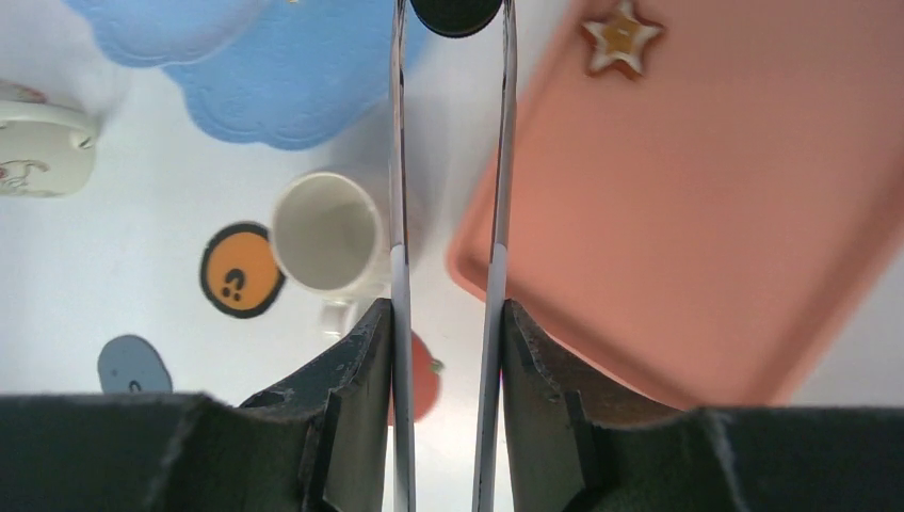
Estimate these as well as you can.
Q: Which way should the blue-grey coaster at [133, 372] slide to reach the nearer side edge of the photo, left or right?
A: Left.
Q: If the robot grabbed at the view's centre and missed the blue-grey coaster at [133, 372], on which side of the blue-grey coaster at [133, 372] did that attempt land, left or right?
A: Right.
